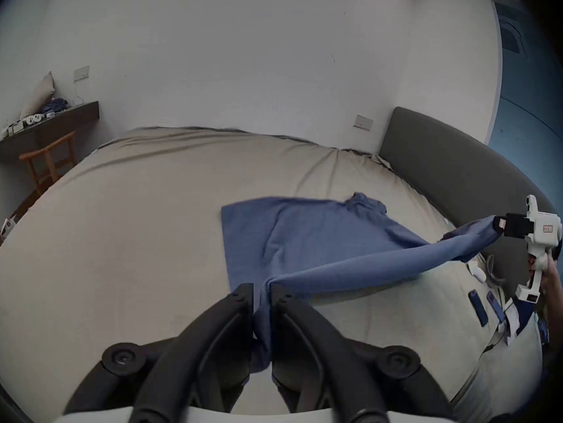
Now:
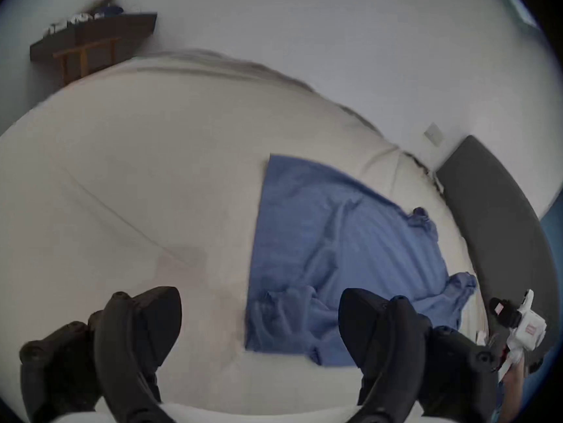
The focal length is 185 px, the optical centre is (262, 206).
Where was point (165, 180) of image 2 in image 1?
[160, 248]
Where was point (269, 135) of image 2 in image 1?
[218, 192]
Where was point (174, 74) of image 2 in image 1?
[132, 162]
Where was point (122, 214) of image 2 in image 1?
[142, 276]
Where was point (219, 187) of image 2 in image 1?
[195, 241]
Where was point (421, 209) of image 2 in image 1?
[356, 193]
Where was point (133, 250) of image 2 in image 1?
[157, 294]
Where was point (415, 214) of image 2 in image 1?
[351, 199]
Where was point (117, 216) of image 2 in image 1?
[139, 278]
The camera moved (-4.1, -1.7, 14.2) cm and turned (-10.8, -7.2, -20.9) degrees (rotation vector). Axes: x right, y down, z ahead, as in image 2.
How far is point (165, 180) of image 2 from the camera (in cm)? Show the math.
Same point in image 1: (160, 248)
Lens distortion: too large to triangulate
Estimated depth ≈ 23.6 cm
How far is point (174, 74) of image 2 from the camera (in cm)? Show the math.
Same point in image 1: (132, 162)
Lens distortion: too large to triangulate
Estimated depth ≈ 47.4 cm
